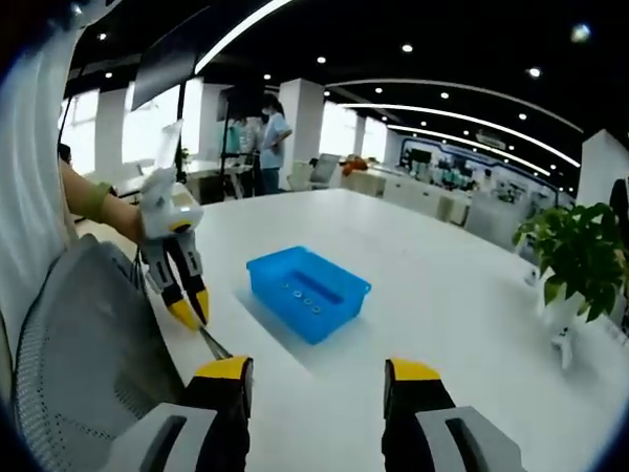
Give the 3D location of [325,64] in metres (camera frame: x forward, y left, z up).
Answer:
(3.036, -0.183, 3.038)

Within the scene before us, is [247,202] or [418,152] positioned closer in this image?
[247,202]

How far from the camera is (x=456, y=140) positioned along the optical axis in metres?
4.448

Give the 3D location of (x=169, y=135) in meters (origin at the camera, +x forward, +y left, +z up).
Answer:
(0.732, 0.621, 0.444)

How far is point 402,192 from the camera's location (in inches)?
103.43

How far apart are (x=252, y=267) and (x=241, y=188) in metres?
2.200

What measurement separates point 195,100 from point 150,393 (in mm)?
4742

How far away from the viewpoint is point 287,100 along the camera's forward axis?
373.0 centimetres

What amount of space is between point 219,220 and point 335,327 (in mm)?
515

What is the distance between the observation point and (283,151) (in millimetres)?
2213

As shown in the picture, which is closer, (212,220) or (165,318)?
(165,318)

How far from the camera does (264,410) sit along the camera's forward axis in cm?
17.0

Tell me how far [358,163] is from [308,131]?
1507 millimetres

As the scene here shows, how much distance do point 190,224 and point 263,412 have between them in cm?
22.0

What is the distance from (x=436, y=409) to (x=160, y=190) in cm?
27.8

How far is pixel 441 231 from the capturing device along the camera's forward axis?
2.715ft

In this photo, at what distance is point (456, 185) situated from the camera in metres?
4.358

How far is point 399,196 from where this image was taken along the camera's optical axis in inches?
104.54

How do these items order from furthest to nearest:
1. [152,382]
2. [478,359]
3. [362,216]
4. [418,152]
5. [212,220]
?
[418,152]
[362,216]
[212,220]
[478,359]
[152,382]

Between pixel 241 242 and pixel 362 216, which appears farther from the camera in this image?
pixel 362 216

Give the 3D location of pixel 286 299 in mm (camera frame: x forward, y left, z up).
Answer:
(279, 37, -83)

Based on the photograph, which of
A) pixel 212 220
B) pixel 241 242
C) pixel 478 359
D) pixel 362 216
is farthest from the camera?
pixel 362 216

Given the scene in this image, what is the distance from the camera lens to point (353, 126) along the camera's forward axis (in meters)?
5.564
